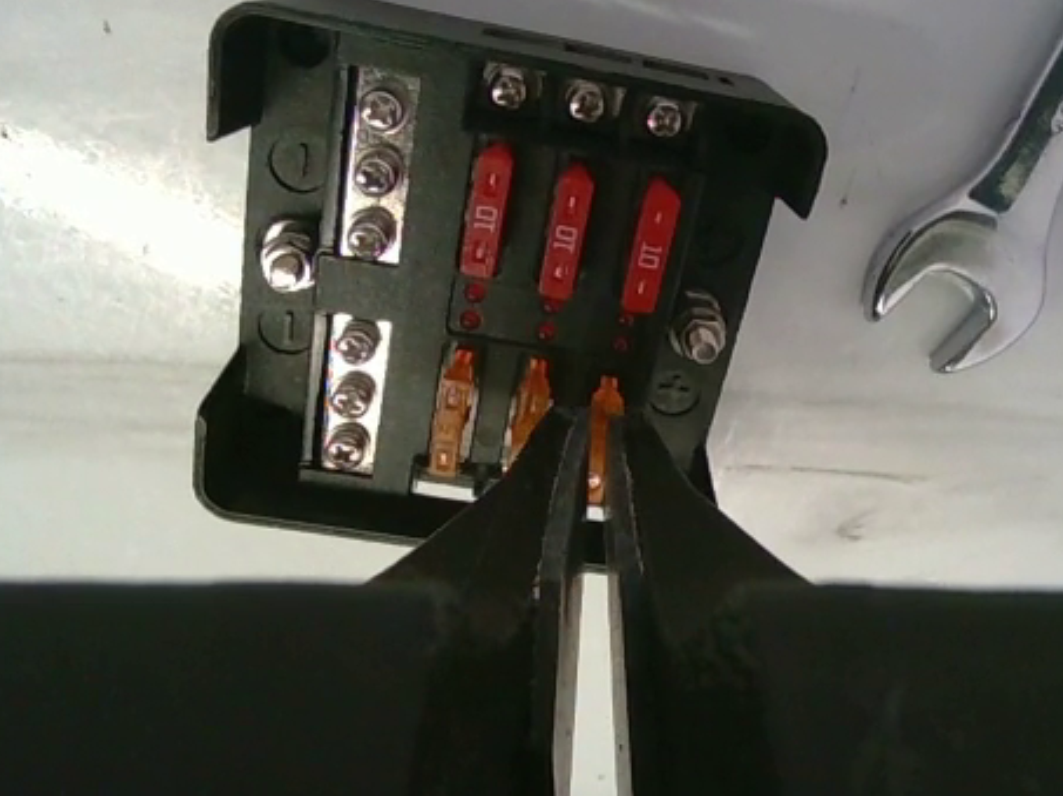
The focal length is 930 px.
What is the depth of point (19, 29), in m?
0.154
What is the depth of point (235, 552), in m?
0.198
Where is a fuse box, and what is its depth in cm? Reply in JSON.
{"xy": [503, 224], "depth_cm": 13.6}
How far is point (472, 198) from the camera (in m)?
0.134
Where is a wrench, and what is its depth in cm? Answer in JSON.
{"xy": [984, 240], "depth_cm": 17.2}
